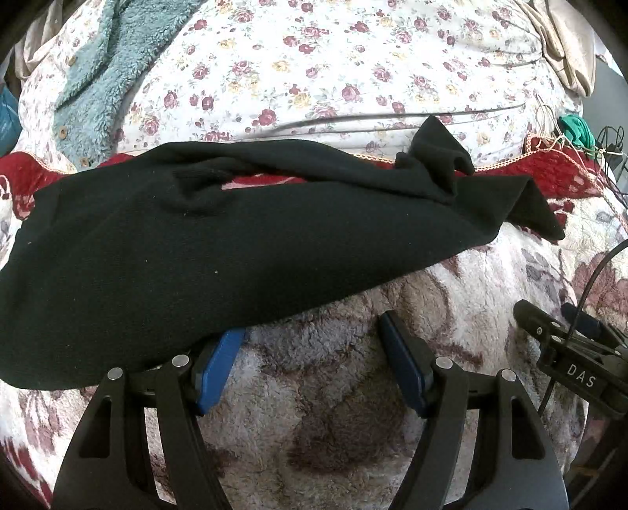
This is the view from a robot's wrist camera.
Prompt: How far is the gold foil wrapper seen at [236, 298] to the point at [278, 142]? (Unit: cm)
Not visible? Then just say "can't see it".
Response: can't see it

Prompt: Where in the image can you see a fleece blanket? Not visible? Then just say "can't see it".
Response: [333, 372]

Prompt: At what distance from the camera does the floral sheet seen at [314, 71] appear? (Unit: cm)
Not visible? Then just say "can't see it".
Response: 25.3 cm

